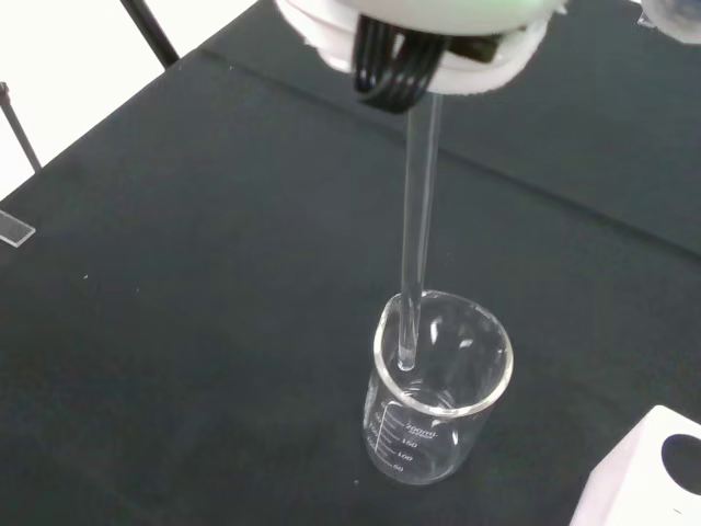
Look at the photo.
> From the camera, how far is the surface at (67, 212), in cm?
48.4 cm
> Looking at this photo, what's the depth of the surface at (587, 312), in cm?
46.5 cm
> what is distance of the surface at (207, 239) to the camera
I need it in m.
0.479 m
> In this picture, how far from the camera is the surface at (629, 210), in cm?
52.9 cm
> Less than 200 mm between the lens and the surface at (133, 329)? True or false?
False
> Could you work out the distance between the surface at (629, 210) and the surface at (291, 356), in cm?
29.3 cm
